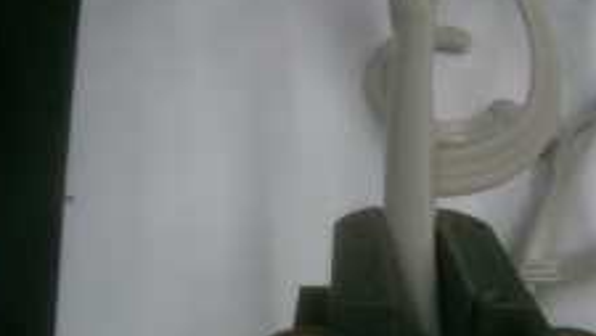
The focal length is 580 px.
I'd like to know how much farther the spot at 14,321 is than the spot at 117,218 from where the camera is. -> 3.3 cm.
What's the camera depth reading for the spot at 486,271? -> 8.1 cm.
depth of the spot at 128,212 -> 21.4 cm.
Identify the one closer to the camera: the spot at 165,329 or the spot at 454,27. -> The spot at 165,329.
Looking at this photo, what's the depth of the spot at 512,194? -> 22.0 cm.
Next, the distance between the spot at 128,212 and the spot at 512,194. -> 14.6 cm.
